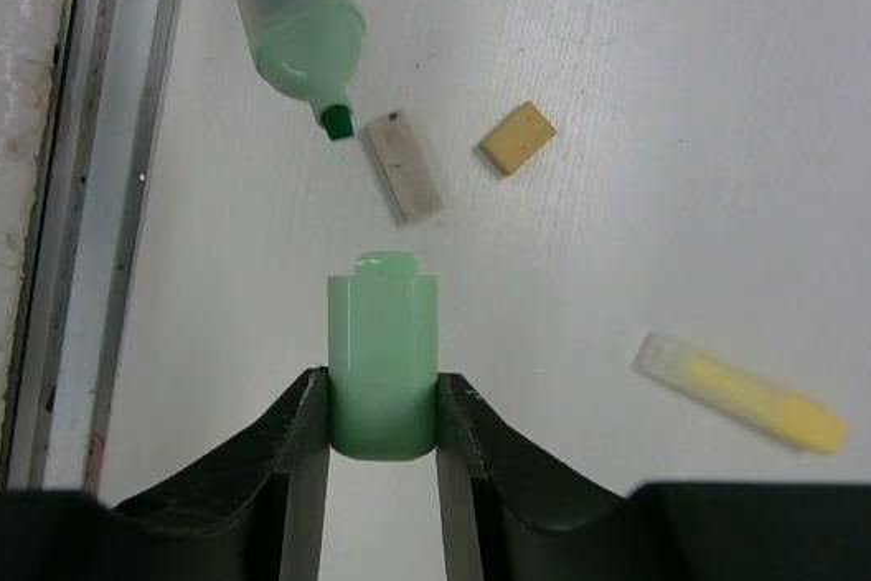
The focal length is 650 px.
Q: Is the breadth of the small tan eraser at pixel [517, 139] smaller than 2 in? Reply YES or NO.
A: YES
Q: Which of these is closer to the viewer: the small tan eraser at pixel [517, 139] or the green marker at pixel [301, 17]?
A: the green marker
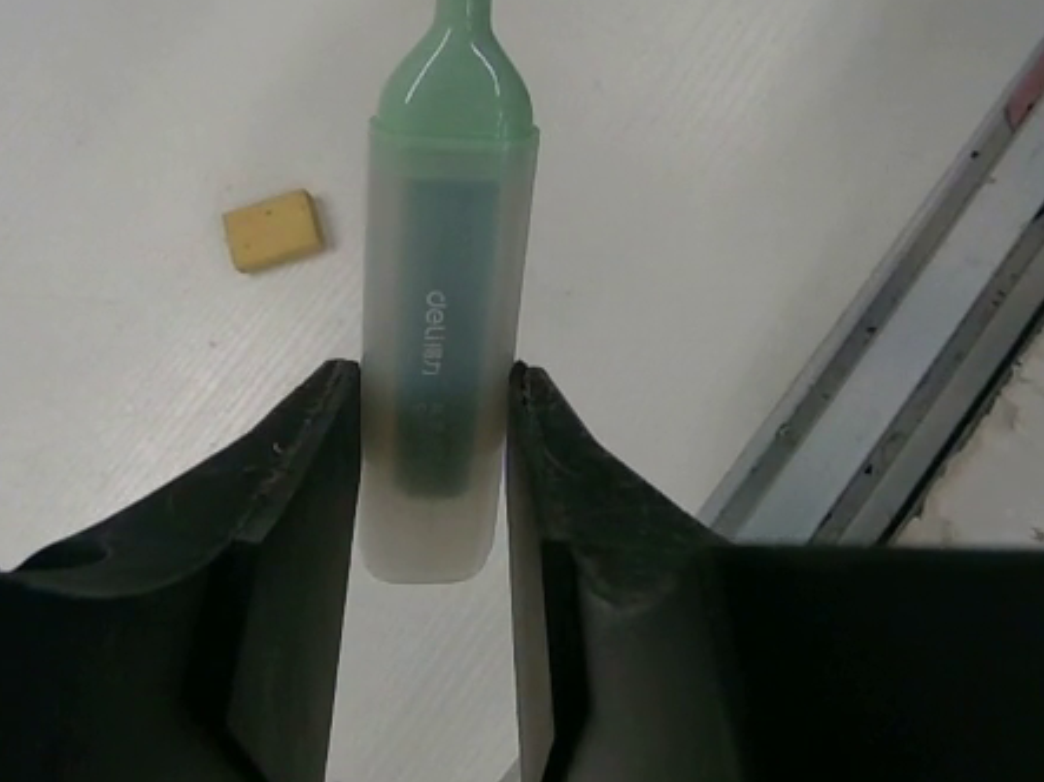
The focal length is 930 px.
Q: Which of these is closer to the viewer: the green marker at pixel [451, 133] or the small tan eraser at pixel [276, 229]?
A: the green marker
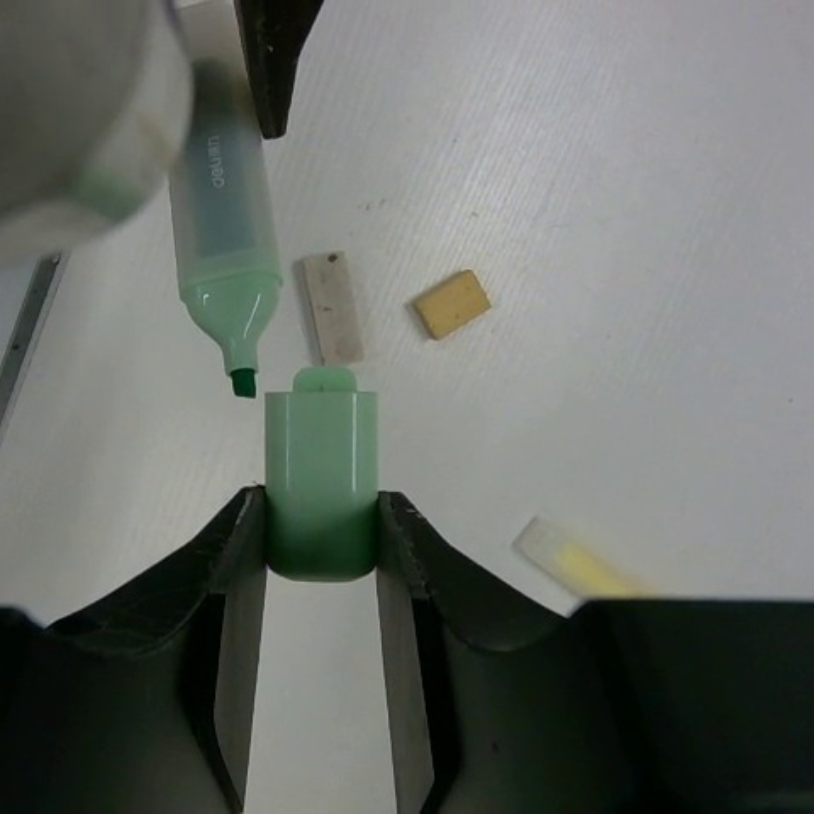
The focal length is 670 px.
Q: Which of these is closer to the viewer: the green marker at pixel [223, 229] or the small tan eraser at pixel [457, 301]?
A: the green marker
